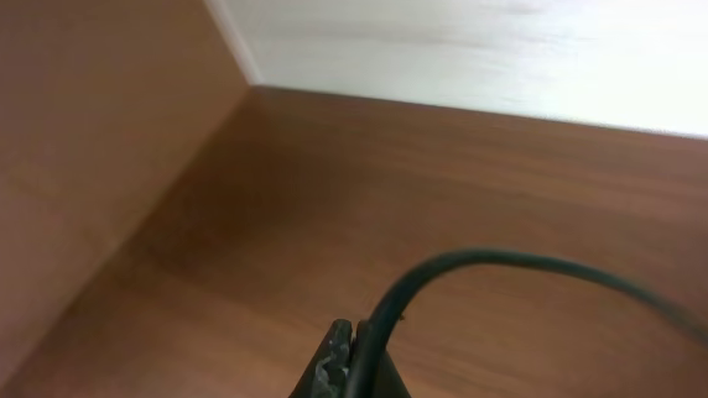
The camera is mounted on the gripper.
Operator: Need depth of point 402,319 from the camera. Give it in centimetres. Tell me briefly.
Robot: The depth of point 402,319 is 47.3 cm.
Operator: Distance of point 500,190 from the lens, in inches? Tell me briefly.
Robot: Seen from the camera, point 500,190 lies at a depth of 21.7 in.
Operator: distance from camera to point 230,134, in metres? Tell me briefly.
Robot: The distance between the lens and point 230,134 is 0.771 m.
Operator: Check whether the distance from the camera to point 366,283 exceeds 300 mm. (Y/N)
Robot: Y
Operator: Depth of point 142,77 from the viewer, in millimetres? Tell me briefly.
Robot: Point 142,77 appears at a camera distance of 663 mm.
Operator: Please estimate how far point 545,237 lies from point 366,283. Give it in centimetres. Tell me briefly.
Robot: Point 545,237 and point 366,283 are 23.0 cm apart.
